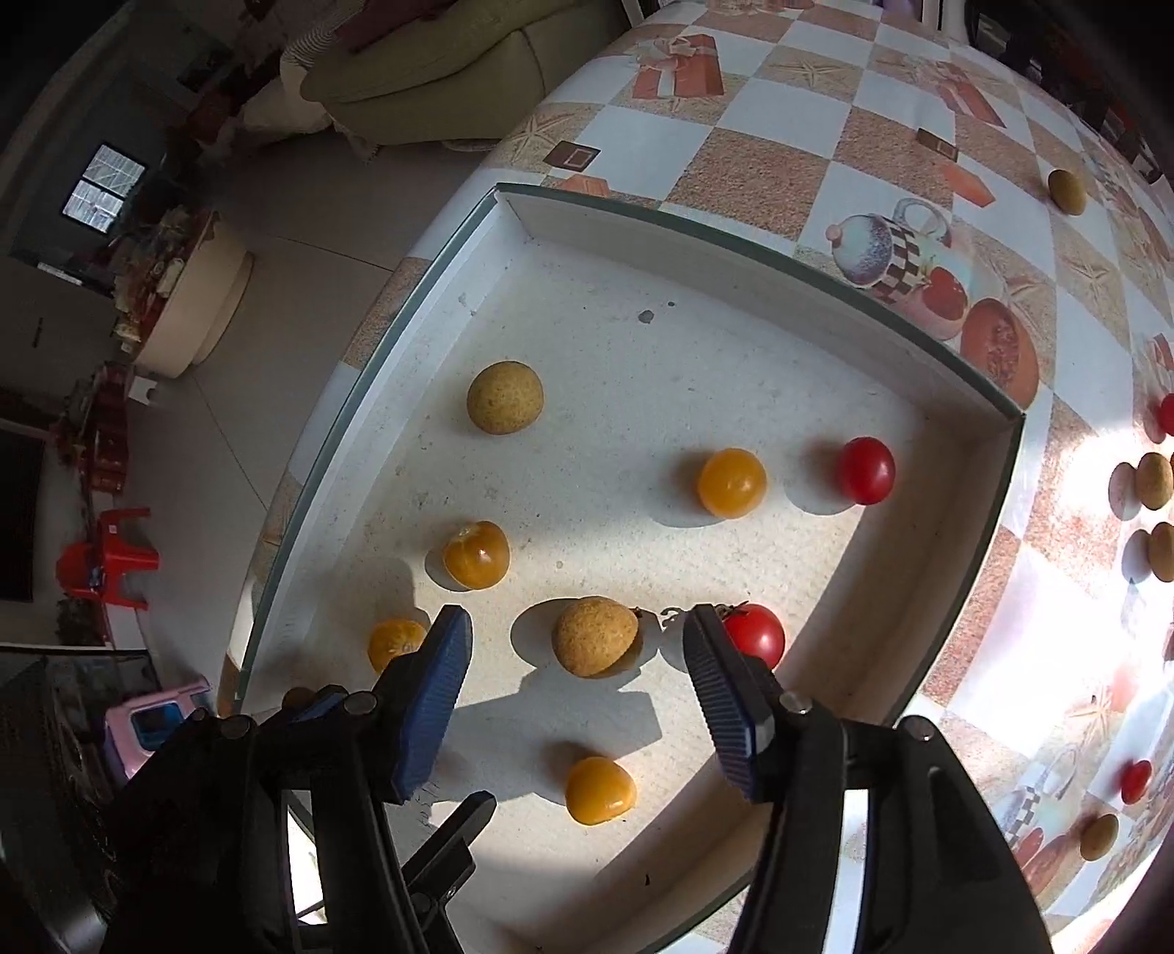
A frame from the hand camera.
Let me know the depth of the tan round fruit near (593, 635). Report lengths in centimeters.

12.2 centimeters.

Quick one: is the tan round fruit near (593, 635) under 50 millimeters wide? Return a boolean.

True

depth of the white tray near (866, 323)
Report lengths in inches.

About 4.2 inches from the camera.

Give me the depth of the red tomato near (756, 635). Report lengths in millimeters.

Somewhere near 113 millimeters.

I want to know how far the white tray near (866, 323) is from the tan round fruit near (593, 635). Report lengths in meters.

Just about 0.124 meters.

